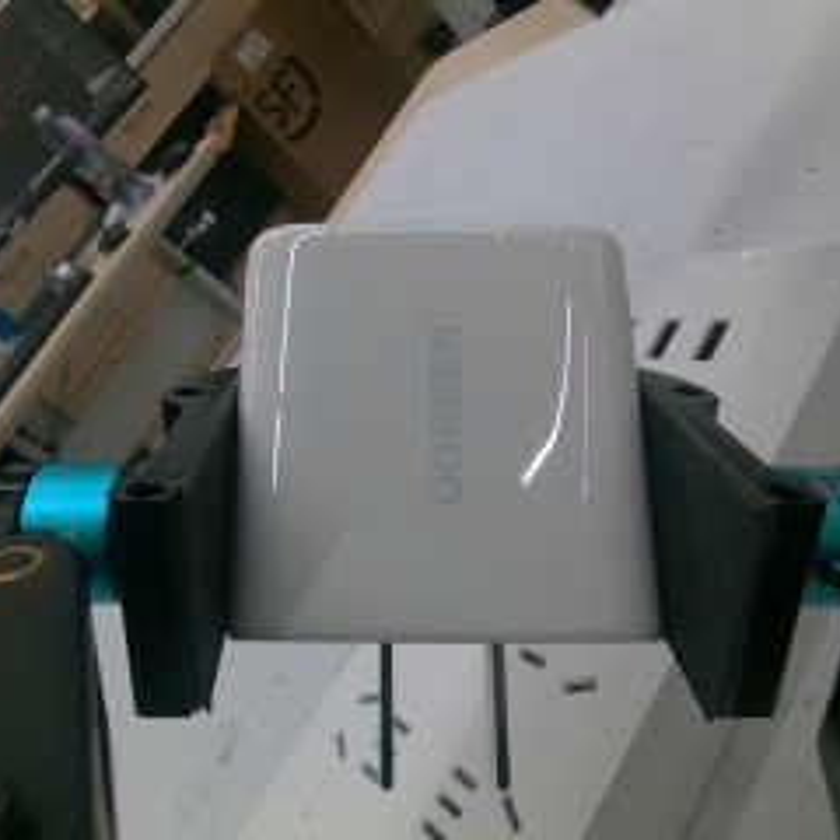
- Depth of the power strip from the viewer? Tell me briefly.
- The power strip sits about 0.175 m away.
- is the glossy white plug-in charger over 0.093 m wide
True or false?
- False
